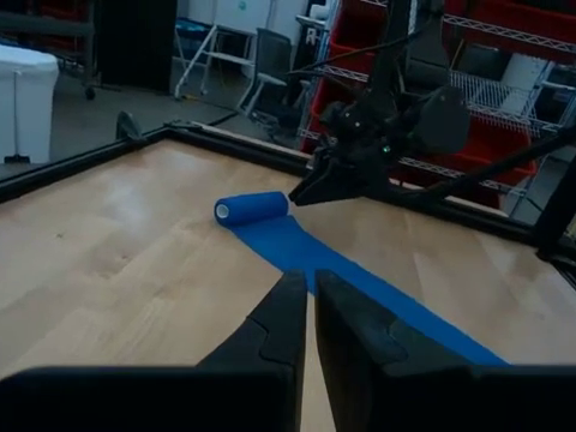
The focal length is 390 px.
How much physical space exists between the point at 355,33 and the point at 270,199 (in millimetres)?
1628

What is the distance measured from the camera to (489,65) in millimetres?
2201

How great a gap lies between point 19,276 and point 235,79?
492.2cm

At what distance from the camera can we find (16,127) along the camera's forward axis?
6.830ft

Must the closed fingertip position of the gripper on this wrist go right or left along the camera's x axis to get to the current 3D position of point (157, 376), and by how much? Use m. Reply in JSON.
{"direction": "left", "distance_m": 0.018}

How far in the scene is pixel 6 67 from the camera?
188.9cm

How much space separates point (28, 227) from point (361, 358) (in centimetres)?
42.4

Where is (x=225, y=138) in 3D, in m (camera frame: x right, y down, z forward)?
(-0.130, -0.158, 0.795)

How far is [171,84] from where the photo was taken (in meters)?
4.674

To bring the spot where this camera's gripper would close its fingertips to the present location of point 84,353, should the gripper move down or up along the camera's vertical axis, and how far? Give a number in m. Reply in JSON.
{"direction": "down", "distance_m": 0.077}

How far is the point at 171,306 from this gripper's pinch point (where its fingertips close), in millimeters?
254

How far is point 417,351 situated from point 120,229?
415mm

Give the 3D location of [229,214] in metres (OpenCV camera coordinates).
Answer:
(-0.072, -0.002, 0.480)

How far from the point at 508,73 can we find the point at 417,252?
6.951 ft

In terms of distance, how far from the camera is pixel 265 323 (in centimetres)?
7.1

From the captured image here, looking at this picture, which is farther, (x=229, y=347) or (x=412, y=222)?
(x=412, y=222)

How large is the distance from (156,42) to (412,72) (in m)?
4.430

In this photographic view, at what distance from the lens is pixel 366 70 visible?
1.863m

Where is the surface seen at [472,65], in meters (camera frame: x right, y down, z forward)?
(1.034, -0.846, 2.215)

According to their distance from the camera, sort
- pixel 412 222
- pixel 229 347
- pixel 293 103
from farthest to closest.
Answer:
pixel 293 103 → pixel 412 222 → pixel 229 347

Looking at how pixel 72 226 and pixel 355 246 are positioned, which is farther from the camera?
pixel 355 246

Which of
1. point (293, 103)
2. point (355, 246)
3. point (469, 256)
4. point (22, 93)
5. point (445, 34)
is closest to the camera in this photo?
point (355, 246)

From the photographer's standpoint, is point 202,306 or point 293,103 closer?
point 202,306

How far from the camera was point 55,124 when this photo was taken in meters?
2.805

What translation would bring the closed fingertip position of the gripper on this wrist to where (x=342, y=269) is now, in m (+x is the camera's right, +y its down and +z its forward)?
(0.058, 0.044, 0.355)

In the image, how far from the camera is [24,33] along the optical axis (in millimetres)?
3188

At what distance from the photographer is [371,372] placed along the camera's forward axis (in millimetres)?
59
